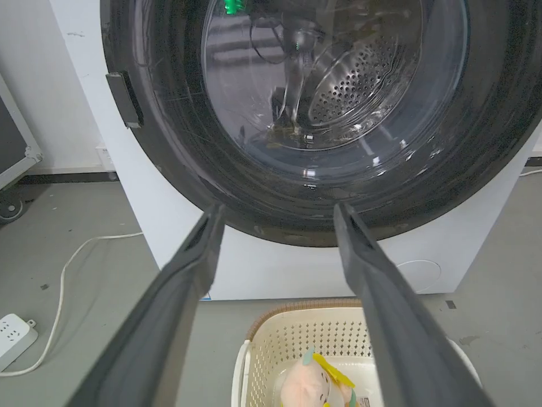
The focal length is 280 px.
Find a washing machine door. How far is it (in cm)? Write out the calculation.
Position in the image: (498, 141)
Edges: (138, 123), (537, 123)
Size in pixels = 537 − 138 = 399 px
True size ≈ 45.7 cm
Depth = focal length × true size / size in pixels = 280 × 45.7 / 399 = 32.1 cm
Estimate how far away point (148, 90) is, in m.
0.302
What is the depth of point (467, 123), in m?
0.318
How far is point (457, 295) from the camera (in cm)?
60.8
